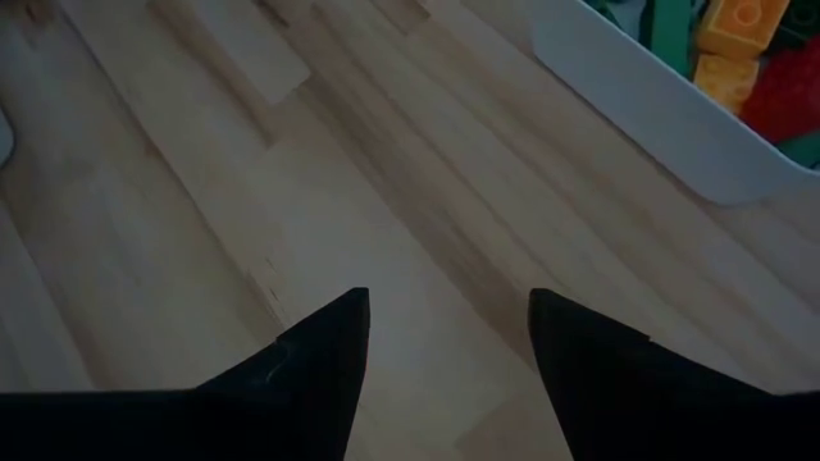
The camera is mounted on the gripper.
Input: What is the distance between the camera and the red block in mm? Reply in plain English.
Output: About 216 millimetres.
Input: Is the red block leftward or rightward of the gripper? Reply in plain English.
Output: Should be right.
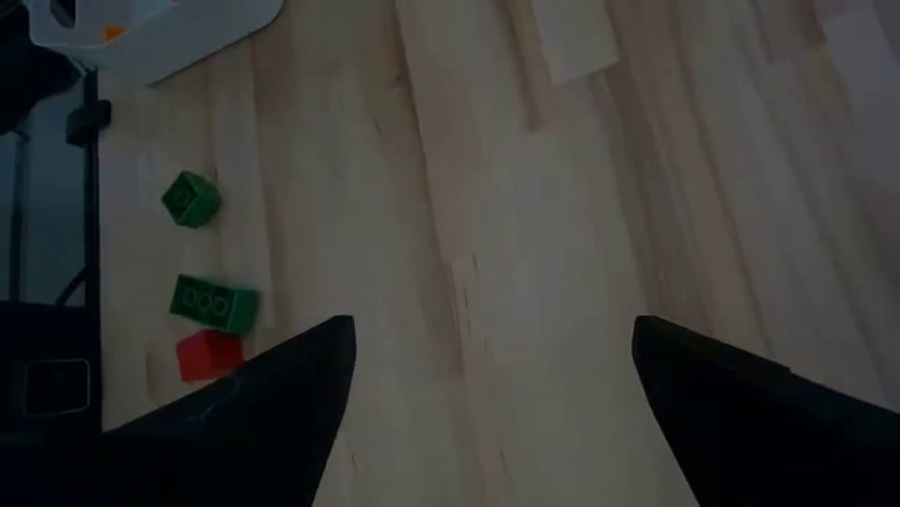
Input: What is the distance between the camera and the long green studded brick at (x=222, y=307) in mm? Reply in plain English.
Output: About 330 millimetres.
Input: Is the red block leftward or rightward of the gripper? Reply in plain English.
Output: Should be left.
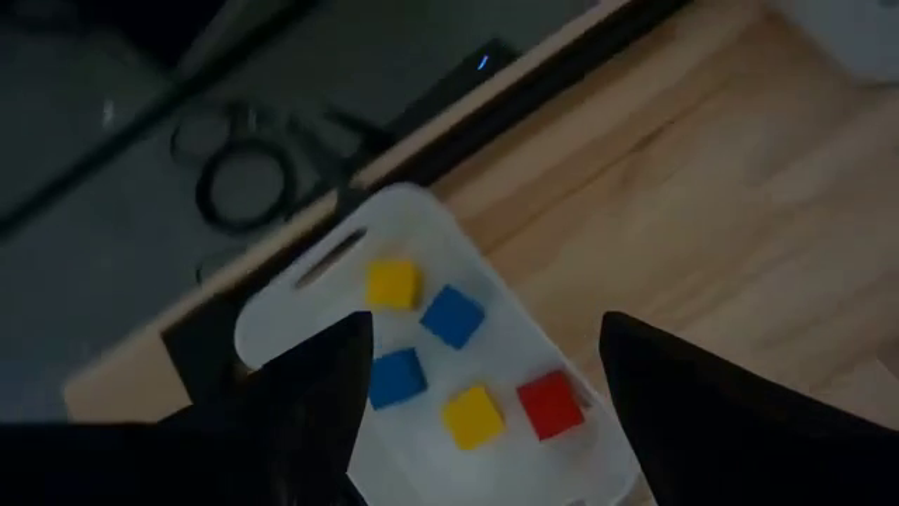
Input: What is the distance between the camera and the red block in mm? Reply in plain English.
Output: About 274 millimetres.
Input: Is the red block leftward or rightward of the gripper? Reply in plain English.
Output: Should be right.
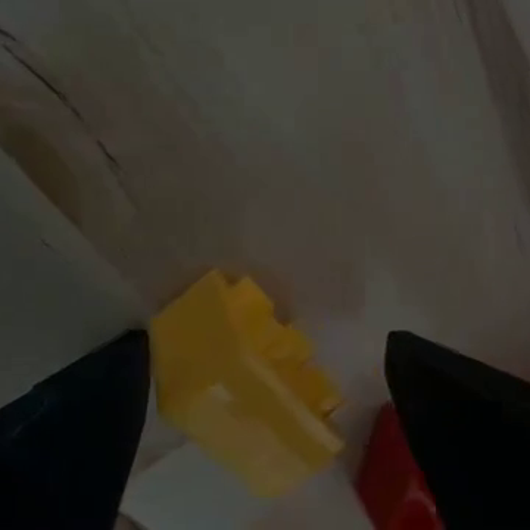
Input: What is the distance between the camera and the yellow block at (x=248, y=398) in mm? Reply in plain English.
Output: About 86 millimetres.
